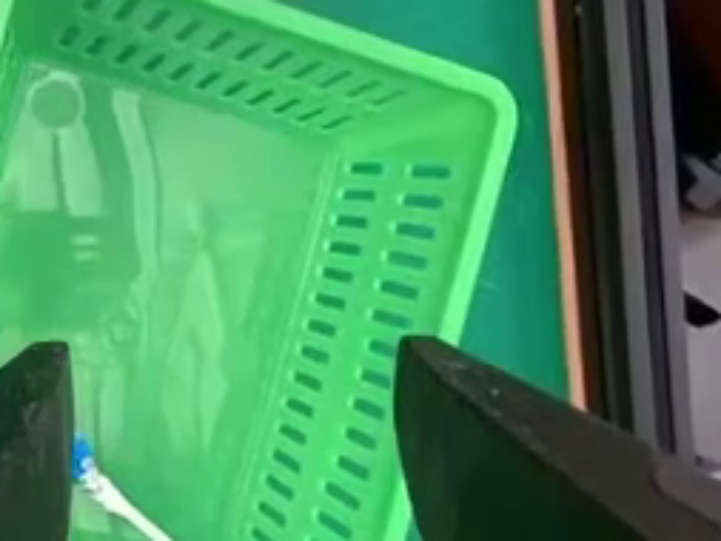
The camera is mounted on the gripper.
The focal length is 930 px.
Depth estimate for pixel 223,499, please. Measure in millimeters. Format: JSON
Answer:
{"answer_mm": 245}
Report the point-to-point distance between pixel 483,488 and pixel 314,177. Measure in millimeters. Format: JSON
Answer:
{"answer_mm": 169}
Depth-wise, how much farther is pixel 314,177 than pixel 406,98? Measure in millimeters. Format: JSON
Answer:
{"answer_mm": 37}
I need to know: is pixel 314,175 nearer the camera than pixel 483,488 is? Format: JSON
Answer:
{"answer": false}
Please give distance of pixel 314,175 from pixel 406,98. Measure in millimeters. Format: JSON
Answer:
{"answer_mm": 45}
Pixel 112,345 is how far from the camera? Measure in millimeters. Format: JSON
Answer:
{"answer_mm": 229}
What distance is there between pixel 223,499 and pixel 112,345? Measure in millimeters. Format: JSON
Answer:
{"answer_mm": 51}
